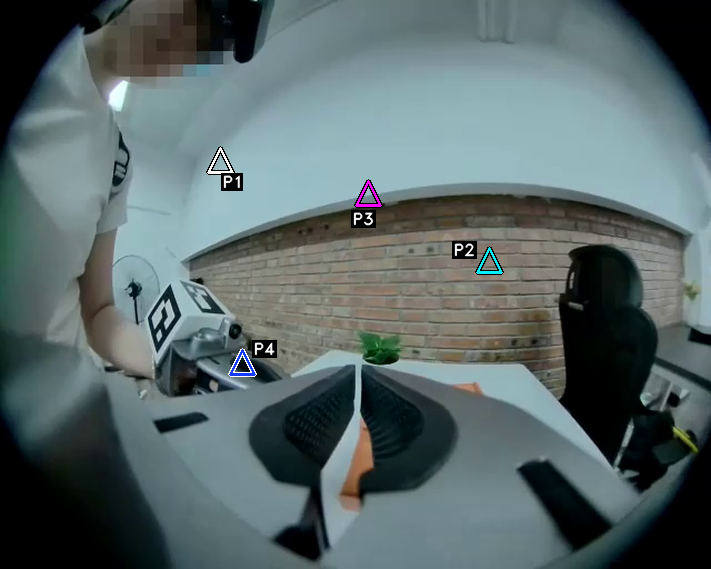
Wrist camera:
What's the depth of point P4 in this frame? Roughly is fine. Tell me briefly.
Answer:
Roughly 15 centimeters from the viewpoint.
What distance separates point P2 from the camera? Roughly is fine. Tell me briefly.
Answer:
Point P2 sits about 61 centimeters away.
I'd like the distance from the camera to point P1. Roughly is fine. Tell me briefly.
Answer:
Depth: 124 centimeters.
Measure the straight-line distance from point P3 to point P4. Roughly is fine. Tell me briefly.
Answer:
Roughly 73 centimeters.
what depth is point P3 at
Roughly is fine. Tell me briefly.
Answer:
68 centimeters.
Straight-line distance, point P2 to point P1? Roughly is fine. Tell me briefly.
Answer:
Best guess: 246 centimeters.
